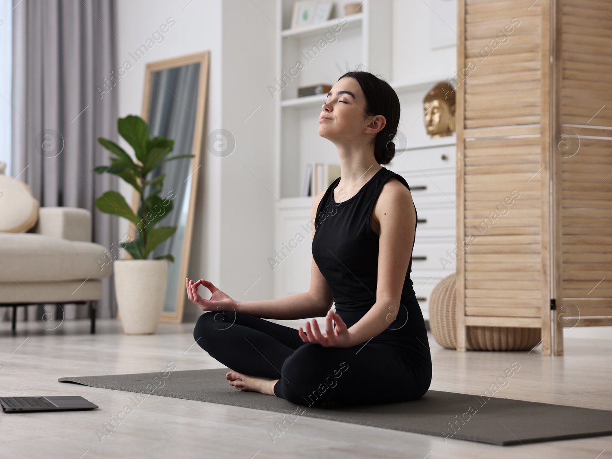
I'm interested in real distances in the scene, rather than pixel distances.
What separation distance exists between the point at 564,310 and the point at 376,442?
219 cm

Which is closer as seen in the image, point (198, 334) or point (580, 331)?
point (198, 334)

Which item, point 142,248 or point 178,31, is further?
point 178,31

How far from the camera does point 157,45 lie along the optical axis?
5.76 meters

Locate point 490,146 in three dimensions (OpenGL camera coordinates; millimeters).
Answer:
(822, 369, -3553)

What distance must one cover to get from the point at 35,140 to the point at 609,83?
12.5 feet

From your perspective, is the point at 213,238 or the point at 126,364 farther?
the point at 213,238

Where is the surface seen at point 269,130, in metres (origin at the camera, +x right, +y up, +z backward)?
(-0.25, 0.70, -5.60)

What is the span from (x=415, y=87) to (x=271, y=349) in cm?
332

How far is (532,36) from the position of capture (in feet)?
11.4

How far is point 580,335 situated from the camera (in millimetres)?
4247

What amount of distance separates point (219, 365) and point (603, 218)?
1.84 meters

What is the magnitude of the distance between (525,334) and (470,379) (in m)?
1.17

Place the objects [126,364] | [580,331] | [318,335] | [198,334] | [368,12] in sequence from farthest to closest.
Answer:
1. [368,12]
2. [580,331]
3. [126,364]
4. [198,334]
5. [318,335]

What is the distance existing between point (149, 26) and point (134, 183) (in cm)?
168

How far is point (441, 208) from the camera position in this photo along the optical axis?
441 cm

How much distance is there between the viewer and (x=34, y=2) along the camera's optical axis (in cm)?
554

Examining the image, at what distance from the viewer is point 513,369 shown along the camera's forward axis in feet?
9.17

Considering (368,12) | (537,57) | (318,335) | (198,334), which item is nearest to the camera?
(318,335)

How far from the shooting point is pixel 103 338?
13.4ft

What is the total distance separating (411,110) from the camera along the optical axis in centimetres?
511

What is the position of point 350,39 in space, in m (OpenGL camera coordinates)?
(0.30, 1.29, -5.41)

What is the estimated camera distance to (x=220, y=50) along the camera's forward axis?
5.31 metres
